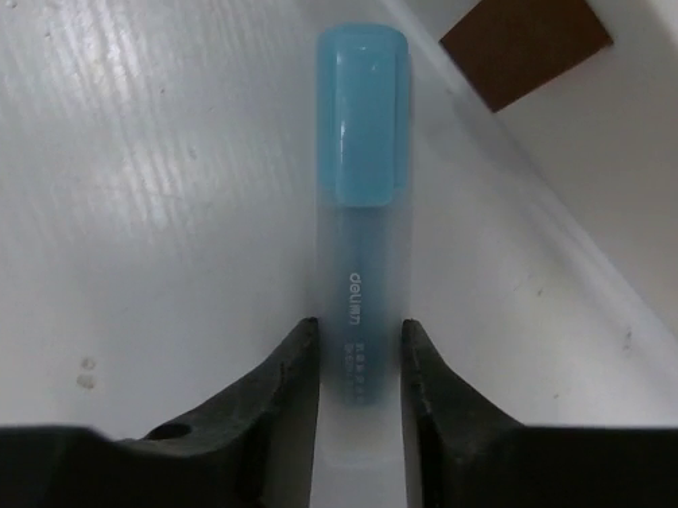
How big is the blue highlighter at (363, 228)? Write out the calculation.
Physical size ≈ 9.5 cm
Opposite edges: (363, 24), (363, 406)
Size in the image = 406 - 24 = 382 px
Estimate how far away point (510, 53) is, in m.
0.099
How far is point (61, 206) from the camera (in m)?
0.135
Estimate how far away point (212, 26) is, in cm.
13.4
